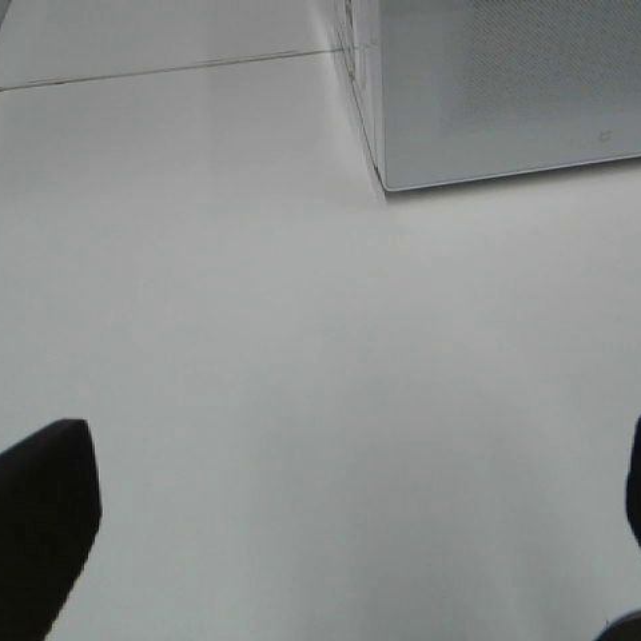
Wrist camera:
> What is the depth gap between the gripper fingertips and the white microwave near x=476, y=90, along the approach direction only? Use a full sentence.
For the fingertips to be even with the white microwave near x=476, y=90, the arm must advance 35.8 cm.
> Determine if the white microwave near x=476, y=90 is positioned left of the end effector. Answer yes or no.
no
